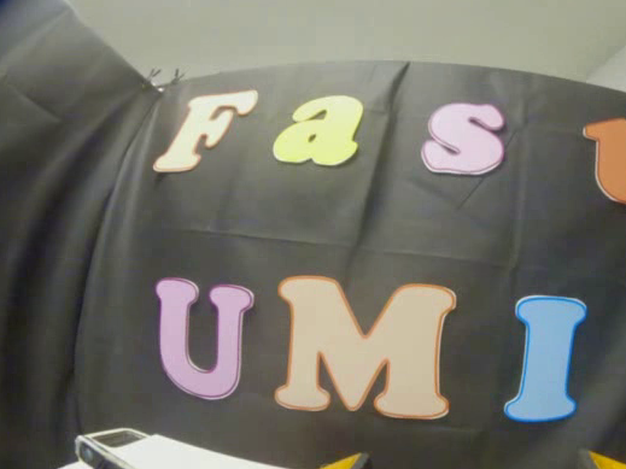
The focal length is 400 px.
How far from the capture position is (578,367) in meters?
0.618

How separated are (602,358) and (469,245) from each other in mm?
415

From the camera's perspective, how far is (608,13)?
3.929 ft

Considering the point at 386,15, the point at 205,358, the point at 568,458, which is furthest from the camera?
the point at 386,15

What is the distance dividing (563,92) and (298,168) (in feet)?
2.360

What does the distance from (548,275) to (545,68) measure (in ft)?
5.811

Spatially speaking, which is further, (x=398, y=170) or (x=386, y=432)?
(x=398, y=170)

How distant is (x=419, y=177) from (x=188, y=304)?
2.077 feet

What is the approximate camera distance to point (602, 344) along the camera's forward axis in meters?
0.616

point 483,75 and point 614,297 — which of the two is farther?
point 483,75

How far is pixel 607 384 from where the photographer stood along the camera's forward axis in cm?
57.6

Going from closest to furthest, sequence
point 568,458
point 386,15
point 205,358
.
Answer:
point 568,458
point 205,358
point 386,15

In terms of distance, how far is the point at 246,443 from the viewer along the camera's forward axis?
0.777 m

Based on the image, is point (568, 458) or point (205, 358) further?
point (205, 358)

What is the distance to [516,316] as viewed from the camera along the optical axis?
2.258 ft

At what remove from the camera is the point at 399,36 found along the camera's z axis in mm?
1834

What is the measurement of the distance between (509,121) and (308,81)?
0.567m

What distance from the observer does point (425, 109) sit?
0.904 meters

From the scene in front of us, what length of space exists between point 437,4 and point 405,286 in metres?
1.679

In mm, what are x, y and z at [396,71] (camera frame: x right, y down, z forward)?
(181, -512, 972)

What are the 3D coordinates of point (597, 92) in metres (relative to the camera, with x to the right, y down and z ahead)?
(0.702, -0.488, 0.782)

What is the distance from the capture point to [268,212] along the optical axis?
0.923 metres

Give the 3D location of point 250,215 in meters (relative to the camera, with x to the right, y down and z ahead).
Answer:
(-0.155, -0.055, 0.935)
